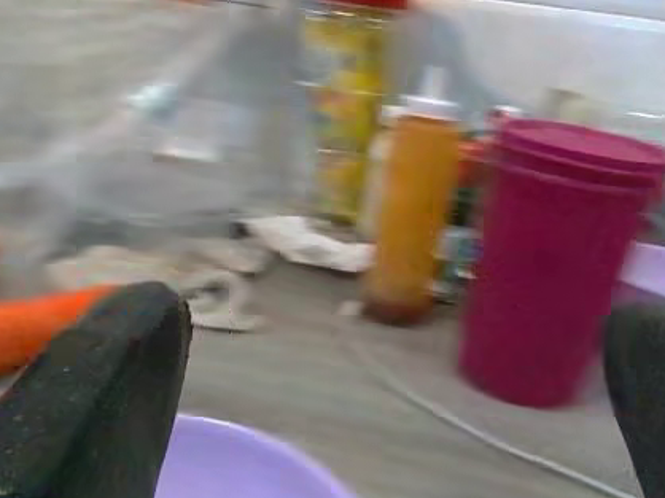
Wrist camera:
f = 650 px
Q1. How far does the spot at pixel column 441, row 217 lie from the point of view of this shot?
A1. Approximately 453 mm

Q2. Tell me how far into the scene the magenta tumbler at column 559, row 256 sits, measured from the camera.
A2. Approximately 353 mm

